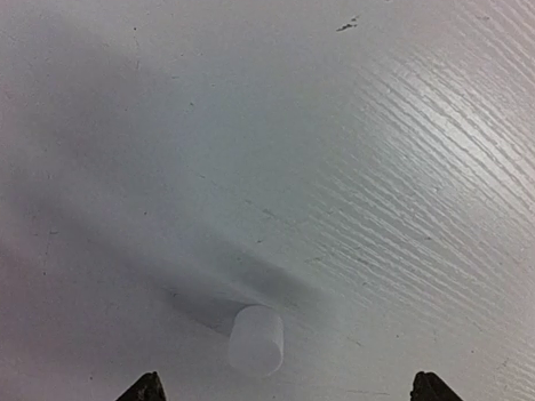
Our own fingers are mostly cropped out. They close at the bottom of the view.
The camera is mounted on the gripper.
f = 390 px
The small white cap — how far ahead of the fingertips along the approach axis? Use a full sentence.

The along-axis distance from the fingertips to the small white cap works out to 0.035 m.

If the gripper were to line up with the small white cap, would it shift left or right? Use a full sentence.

Relative to my fingers, the small white cap is on my left.

